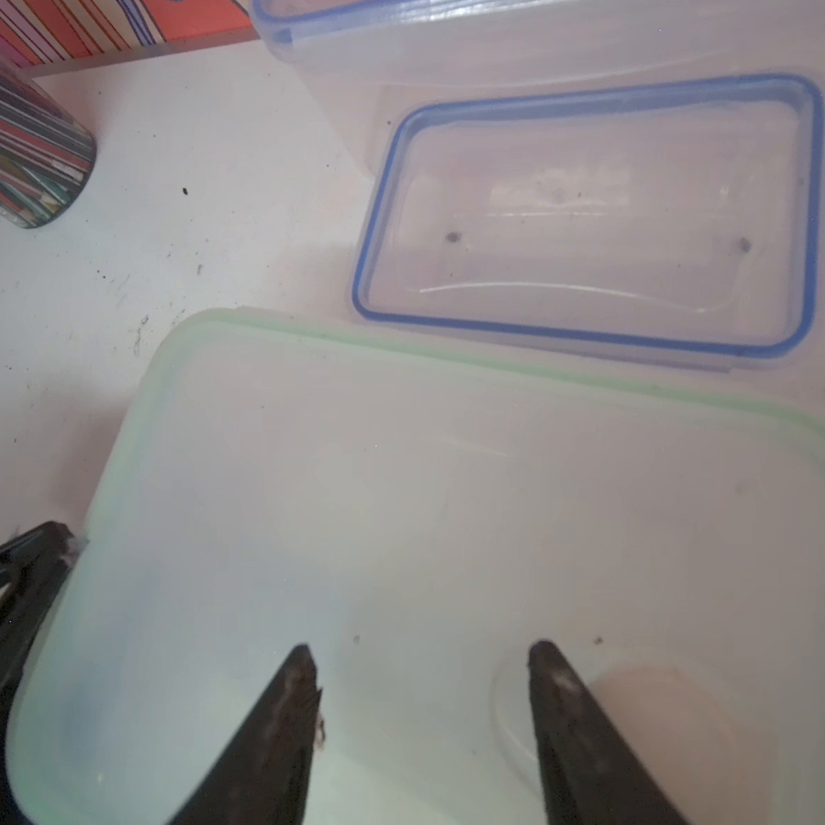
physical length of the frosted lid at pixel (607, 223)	19cm.
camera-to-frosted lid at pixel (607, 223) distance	20cm.
